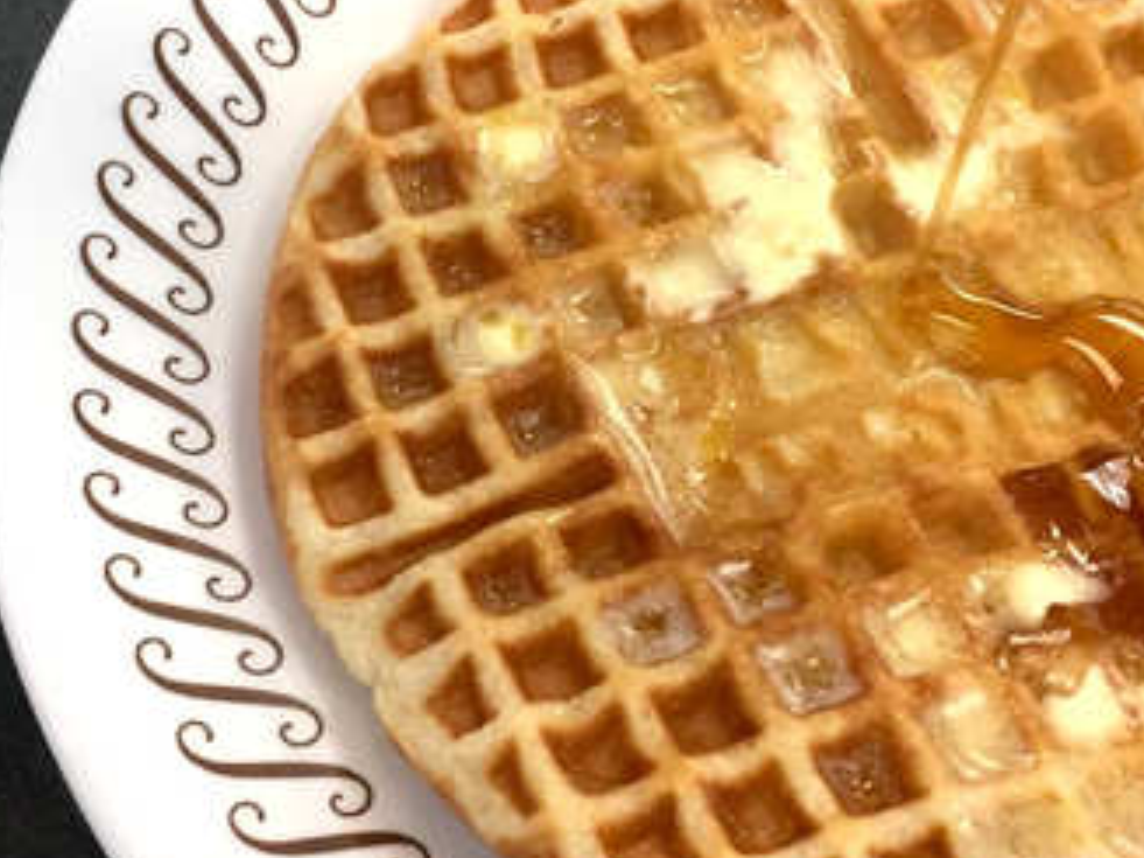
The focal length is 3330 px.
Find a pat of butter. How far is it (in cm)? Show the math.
Position in the image: (774, 208)
Edges: (771, 295), (781, 127)
Apparent span = √((781 - 771)² + (295 - 127)²) = 168 px
Physical span ≈ 2.2 cm
Depth = focal length · physical span / apparent span = 3330 · 2.2 / 168 = 43.6 cm
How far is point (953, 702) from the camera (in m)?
0.40
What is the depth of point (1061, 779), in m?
0.39
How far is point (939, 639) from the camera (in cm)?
40.7
